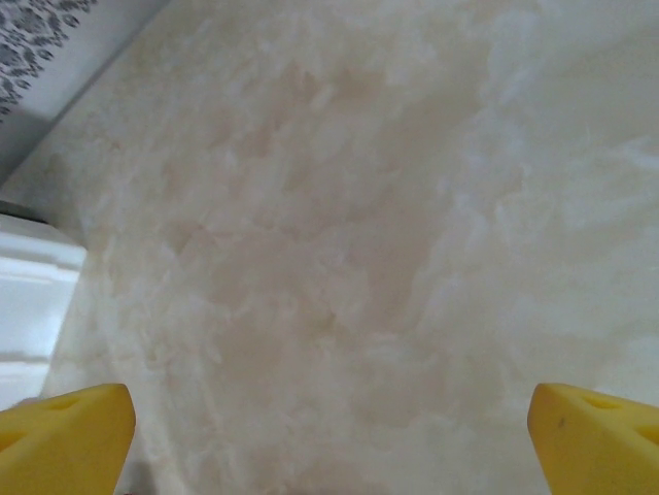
Tell me the distance from the viewpoint to pixel (x=68, y=204). (in m) Roughly is fine. Answer: 0.43 meters
Checking: how far is pixel (x=389, y=209) from my camera right now? (in m) Roughly is fine. Answer: 0.20 meters
How far apart are pixel (x=25, y=74) and pixel (x=603, y=308) in real space, point to point? (in m) Roughly is fine. Answer: 0.59 meters
From the camera's point of view, is pixel (x=174, y=296) or pixel (x=603, y=308) farther away? Answer: pixel (x=174, y=296)
What is the distance between the camera and pixel (x=276, y=283)? (in m) Roughly is fine. Answer: 0.23 meters
